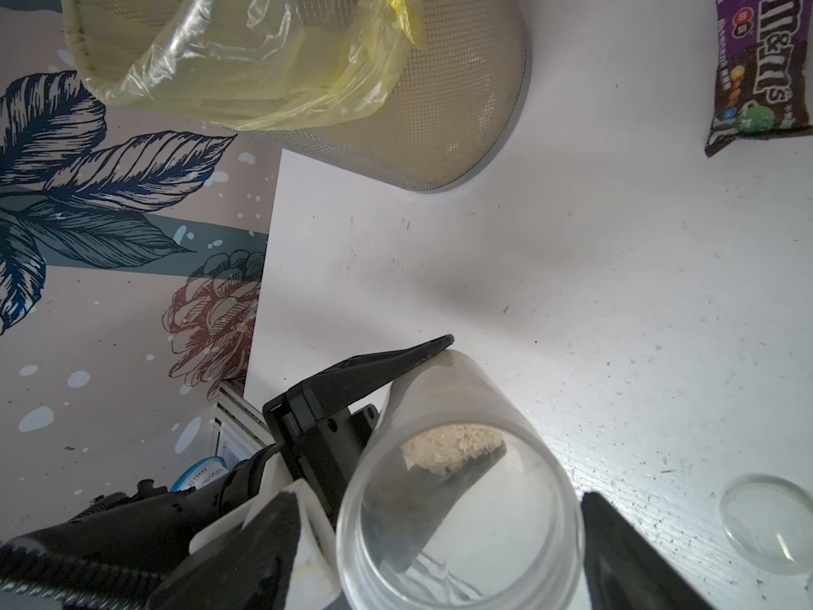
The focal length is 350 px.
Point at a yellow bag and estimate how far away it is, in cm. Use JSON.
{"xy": [236, 63], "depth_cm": 15.7}
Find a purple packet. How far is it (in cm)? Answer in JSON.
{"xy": [762, 27], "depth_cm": 24.5}
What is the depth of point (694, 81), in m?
0.282
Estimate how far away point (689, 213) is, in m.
0.285
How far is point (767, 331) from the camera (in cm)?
26.0
